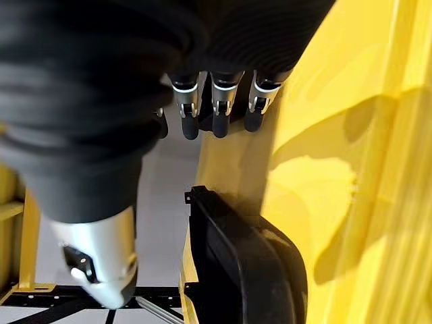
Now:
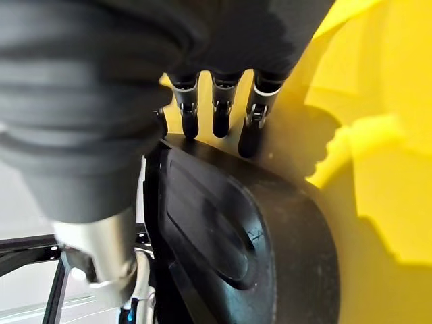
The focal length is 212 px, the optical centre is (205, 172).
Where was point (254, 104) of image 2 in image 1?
on the gripper
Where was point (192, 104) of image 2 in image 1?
on the gripper
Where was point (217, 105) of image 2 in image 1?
on the gripper
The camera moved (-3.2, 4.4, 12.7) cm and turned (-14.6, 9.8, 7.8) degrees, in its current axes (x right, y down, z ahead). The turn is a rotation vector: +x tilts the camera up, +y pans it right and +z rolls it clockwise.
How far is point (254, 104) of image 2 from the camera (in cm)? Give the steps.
Same point in image 1: it moves with the camera, so can't triangulate
Depth by eye ≈ 11.6 cm
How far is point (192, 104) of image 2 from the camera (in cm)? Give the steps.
Same point in image 1: it moves with the camera, so can't triangulate
Depth by eye ≈ 14.1 cm
